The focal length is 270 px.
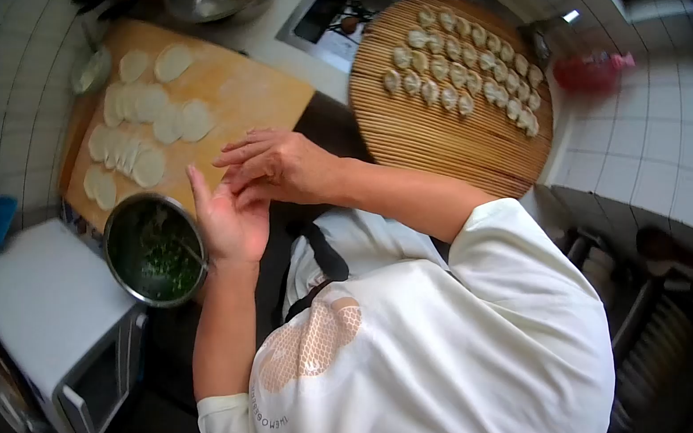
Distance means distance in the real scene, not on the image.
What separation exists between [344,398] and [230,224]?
0.198m

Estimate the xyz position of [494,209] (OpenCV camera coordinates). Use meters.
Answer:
(0.170, -0.009, 0.282)

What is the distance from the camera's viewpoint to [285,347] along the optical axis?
0.875ft

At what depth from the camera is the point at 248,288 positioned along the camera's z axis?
11.25 inches

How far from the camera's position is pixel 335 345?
0.803ft

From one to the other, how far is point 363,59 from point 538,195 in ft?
1.722

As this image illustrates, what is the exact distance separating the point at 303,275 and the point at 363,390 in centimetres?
22.0

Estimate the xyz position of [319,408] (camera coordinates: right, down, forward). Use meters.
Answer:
(-0.021, 0.168, 0.196)

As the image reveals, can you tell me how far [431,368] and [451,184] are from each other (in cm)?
20.3

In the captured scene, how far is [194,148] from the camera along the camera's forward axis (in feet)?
1.408

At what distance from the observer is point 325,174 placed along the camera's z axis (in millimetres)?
276

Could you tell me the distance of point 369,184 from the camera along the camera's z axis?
0.288 meters

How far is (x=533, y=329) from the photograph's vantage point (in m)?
0.154

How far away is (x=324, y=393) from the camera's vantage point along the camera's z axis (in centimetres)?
20.9

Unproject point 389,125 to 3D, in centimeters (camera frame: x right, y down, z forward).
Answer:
(8.4, -17.7, 50.7)

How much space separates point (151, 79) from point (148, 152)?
0.494ft

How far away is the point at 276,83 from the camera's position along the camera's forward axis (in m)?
0.413

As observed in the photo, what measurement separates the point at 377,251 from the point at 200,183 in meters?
0.276
